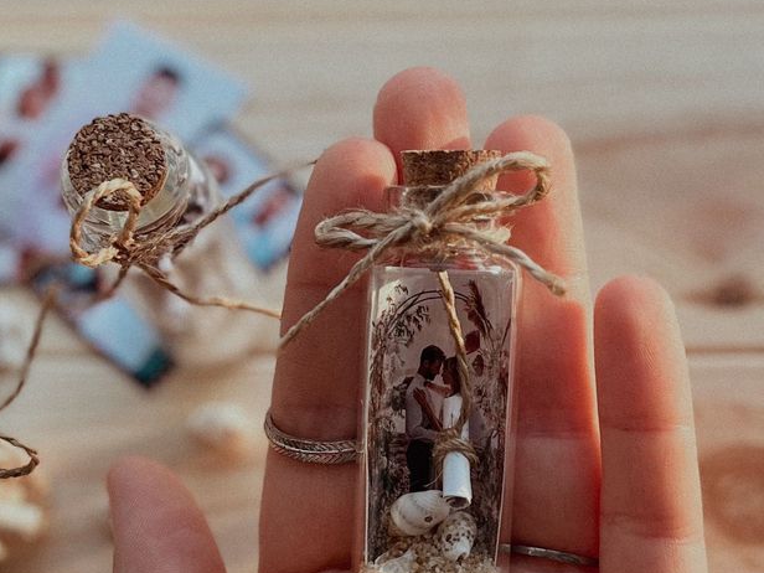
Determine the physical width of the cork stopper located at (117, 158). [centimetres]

About 1.5 cm.

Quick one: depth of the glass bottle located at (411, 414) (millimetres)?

About 252 mm.

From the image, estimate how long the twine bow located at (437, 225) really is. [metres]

About 0.046 m.

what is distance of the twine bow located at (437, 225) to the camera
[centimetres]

About 23.8 cm.

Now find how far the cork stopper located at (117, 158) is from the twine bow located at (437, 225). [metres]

About 0.050 m.

